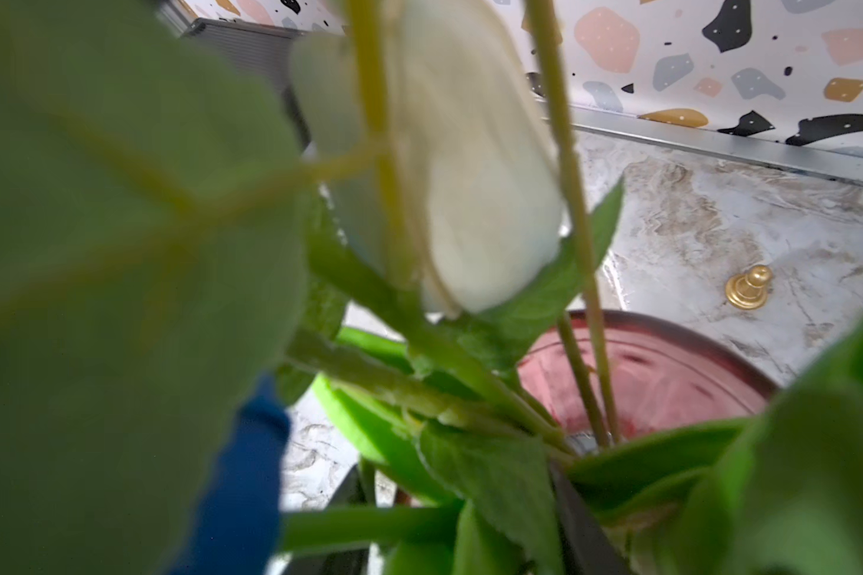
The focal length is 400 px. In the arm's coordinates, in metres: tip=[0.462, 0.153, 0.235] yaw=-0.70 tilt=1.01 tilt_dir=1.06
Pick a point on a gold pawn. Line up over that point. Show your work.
Gold pawn: at (747, 286)
Where the gripper would land: (545, 494)
Error right in the picture ≈ 0.159 m
Error up in the picture ≈ 0.125 m
Picture right, in the arm's axes = (cos(yaw), sin(yaw)) = (cos(-0.70), sin(-0.70)) = (0.765, -0.644)
Picture up, in the arm's axes = (-sin(yaw), cos(yaw)) = (0.644, 0.765)
Move = error right × picture right + error up × picture up = 0.159 × (0.765, -0.644) + 0.125 × (0.644, 0.765) = (0.202, -0.007) m
New position = tip + move = (0.462, 0.153) + (0.202, -0.007) = (0.664, 0.146) m
Length of the move = √(0.202² + (-0.007)²) = 0.202 m
Lined up before moving (within 0.02 m)? 0.202 ≥ 0.02, so no
